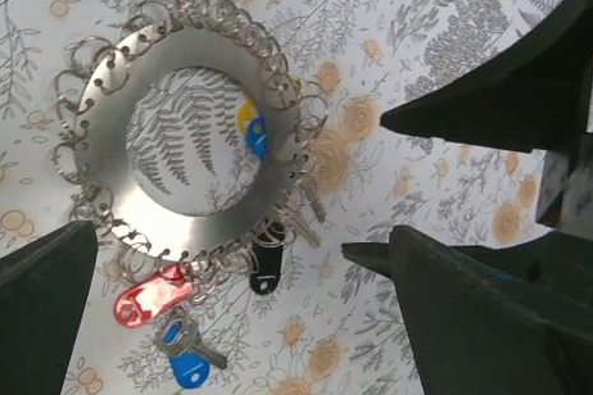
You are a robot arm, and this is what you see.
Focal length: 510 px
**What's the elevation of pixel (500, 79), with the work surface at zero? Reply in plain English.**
Its height is 14.3 cm.

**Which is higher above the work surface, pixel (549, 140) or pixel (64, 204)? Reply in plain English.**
Pixel (549, 140) is higher.

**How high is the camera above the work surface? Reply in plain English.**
It's 27.0 cm up.

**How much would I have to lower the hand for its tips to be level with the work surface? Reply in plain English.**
The drop is 14.2 cm.

